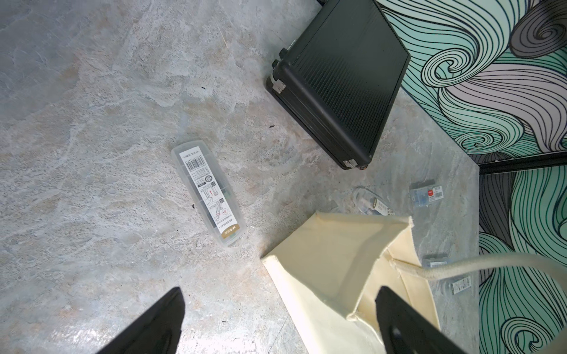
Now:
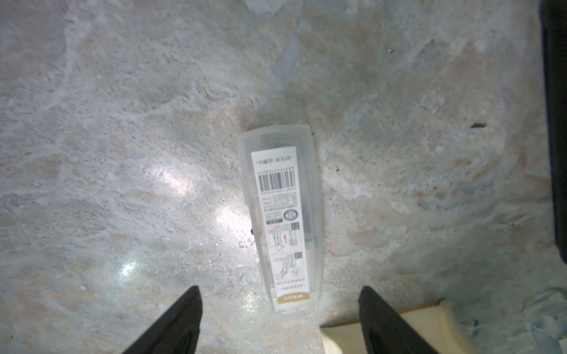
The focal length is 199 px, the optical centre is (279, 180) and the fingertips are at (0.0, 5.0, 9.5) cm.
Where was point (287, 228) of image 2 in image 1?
[210, 186]
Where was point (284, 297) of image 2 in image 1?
[225, 232]
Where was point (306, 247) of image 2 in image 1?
[224, 195]
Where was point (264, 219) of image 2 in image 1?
[196, 185]
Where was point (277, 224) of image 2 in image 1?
[204, 185]
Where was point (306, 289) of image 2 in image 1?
[235, 221]
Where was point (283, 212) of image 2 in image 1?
[204, 178]
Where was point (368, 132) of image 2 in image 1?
[230, 139]
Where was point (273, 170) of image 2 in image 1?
[192, 159]
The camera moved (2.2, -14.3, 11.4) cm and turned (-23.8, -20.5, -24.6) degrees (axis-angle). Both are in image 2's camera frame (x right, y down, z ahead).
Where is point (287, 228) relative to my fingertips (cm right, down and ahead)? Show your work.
In image 1: (210, 186)
Lens distortion: small
Corrected for the turn = (210, 186) rotated by (23.8, 20.5, 24.6) degrees = (302, 87)
Disparity in y = 87 - 228 = -141 px
Pixels from centre = 87 - 180 = -93 px
Depth = (focal length × move down - pixels from centre × move ahead) / disparity = (199 × (-14.3) - (-93) × 11.4) / (-141) = (-2845.7 - (-1060.2)) / (-141) = -1785.5 / (-141) = 12.7 cm
Right of the camera ≈ 0.5 cm
Down from the camera ≈ 2.9 cm
From the fingertips = (right, down, depth) - fingertips = (0.5, 2.9, 12.7) - (0.0, 5.0, 9.5) = (0.5, -2.1, 3.2) cm
Between the fingers? no
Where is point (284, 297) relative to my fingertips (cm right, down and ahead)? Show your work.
In image 1: (225, 232)
Lens distortion: small
Corrected for the turn = (225, 232) rotated by (23.8, 20.5, 24.6) degrees = (298, 138)
Disparity in y = 138 - 297 = -159 px
Pixels from centre = 138 - 180 = -42 px
Depth = (focal length × move down - pixels from centre × move ahead) / disparity = (199 × (-14.3) - (-42) × 11.4) / (-159) = (-2845.7 - (-478.8)) / (-159) = -2366.9 / (-159) = 14.9 cm
Right of the camera ≈ 0.3 cm
Down from the camera ≈ 8.2 cm
From the fingertips = (right, down, depth) - fingertips = (0.3, 8.2, 14.9) - (0.0, 5.0, 9.5) = (0.3, 3.2, 5.4) cm
Between the fingers? no
